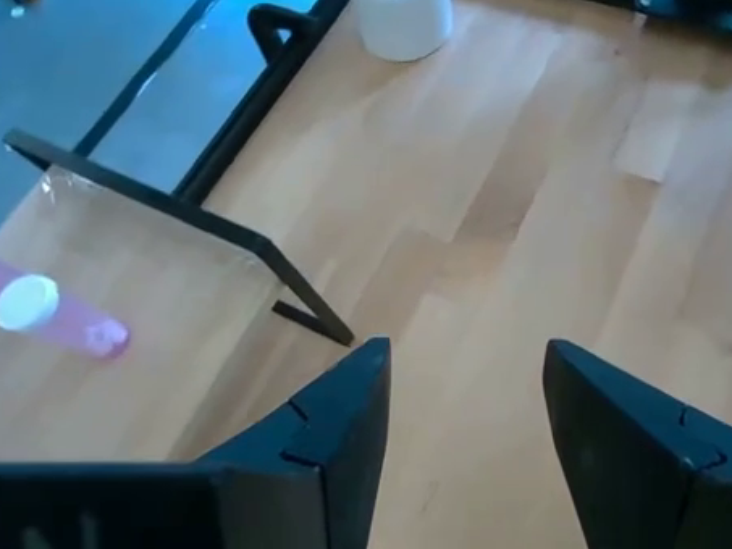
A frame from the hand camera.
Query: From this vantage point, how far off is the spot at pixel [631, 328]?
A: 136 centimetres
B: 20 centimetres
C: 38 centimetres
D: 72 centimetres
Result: C
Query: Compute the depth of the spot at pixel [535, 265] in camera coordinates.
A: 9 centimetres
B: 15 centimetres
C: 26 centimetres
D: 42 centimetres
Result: D
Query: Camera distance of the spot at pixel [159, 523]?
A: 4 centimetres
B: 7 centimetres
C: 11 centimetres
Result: A
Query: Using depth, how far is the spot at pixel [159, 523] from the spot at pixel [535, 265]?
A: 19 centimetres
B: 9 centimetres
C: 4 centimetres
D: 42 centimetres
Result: D
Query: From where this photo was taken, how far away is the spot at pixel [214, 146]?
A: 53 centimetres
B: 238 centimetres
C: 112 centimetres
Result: A
